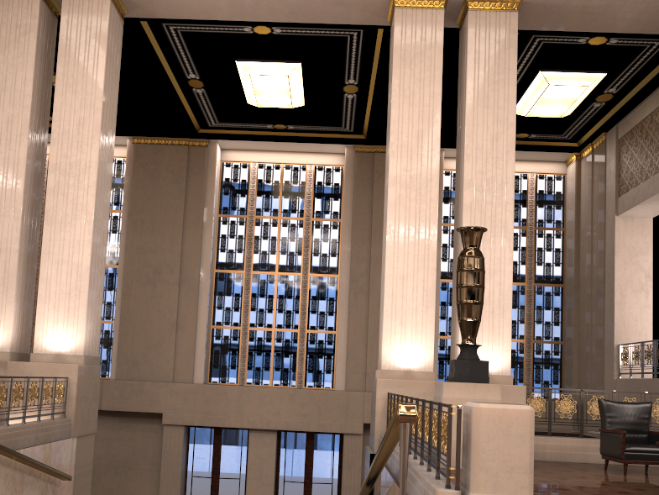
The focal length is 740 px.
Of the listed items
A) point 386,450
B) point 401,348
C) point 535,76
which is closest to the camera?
point 386,450

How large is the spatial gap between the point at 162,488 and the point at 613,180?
1153 cm

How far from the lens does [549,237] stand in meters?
17.7

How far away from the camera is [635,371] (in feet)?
47.9

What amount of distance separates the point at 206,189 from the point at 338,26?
664 cm

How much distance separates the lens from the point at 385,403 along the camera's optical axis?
9531mm

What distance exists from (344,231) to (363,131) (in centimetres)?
228

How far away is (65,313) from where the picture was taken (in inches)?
394

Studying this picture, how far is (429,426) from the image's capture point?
5582 mm

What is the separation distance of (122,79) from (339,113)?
14.6 ft

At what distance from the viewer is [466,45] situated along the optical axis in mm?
10790

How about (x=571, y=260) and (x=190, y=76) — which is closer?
(x=190, y=76)

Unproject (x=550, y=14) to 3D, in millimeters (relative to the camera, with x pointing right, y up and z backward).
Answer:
(3204, 3362, -11183)

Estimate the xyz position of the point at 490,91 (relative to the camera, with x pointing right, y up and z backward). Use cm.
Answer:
(224, 216, -1058)

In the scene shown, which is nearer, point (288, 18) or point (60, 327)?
point (60, 327)

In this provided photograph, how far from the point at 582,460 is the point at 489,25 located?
20.0 feet

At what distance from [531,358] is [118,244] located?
1013cm

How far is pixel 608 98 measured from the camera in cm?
1458

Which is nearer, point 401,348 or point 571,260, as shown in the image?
point 401,348

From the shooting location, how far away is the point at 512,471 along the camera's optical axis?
4553 mm

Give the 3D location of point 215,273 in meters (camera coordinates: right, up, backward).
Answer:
(-2.72, -0.62, -17.55)

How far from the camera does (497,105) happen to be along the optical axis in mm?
10555

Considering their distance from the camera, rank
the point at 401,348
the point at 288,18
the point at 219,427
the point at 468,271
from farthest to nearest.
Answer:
the point at 219,427 > the point at 288,18 > the point at 401,348 > the point at 468,271
